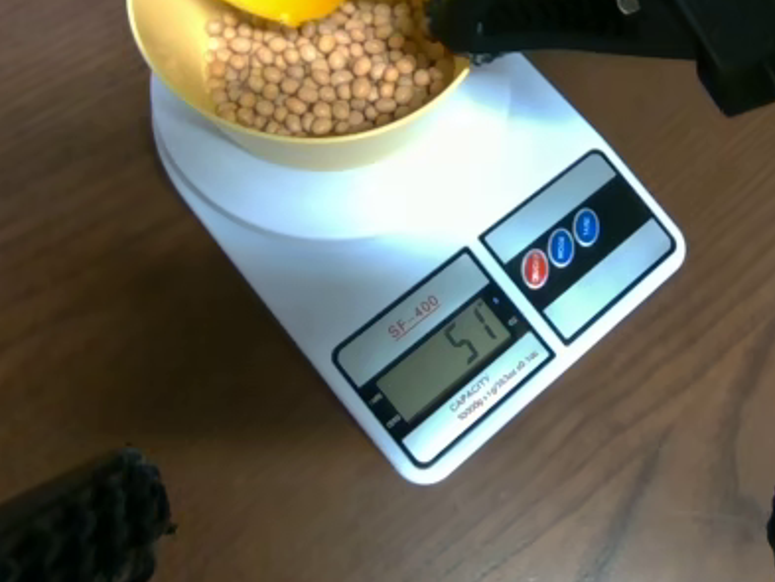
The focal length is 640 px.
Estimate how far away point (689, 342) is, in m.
0.274
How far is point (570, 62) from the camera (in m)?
0.314
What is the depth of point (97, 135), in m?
0.275
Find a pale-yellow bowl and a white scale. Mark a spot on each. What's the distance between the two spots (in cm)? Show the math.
Pale-yellow bowl: at (174, 6), depth ≈ 22.5 cm
White scale: at (444, 265), depth ≈ 25.1 cm
Difference across the image ≈ 13.1 cm
Depth difference = 25.1 - 22.5 = 2.6 cm
Straight-line distance = sqrt(difference across the image^2 + depth difference^2) = sqrt(13.1^2 + 2.6^2) = 13.4 cm
